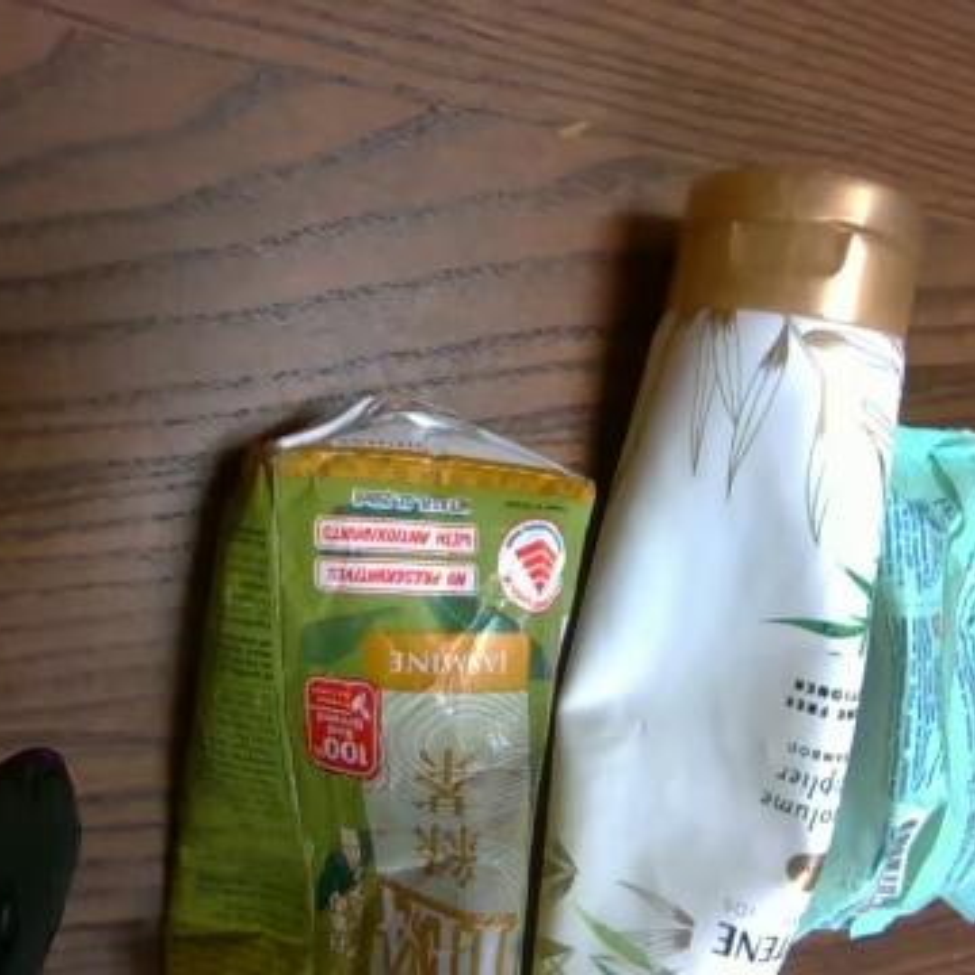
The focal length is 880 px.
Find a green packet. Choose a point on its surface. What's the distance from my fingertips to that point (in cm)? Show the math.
Where the fingertips would meet: pixel (516, 801), depth ≈ 9.5 cm
Green packet: pixel (407, 524), depth ≈ 13.3 cm
Ahead = object depth - fingertip depth = 13.3 - 9.5 = 3.8 cm
Right of the fingertips ≈ -1.7 cm
Down from the fingertips ≈ -2.9 cm
Total distance = √(ahead² + right² + down²) = √(3.8² + (-1.7)² + (-2.9)²) = 5.1 cm
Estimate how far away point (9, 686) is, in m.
0.150
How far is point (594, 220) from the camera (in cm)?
19.5
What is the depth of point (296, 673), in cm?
13.5
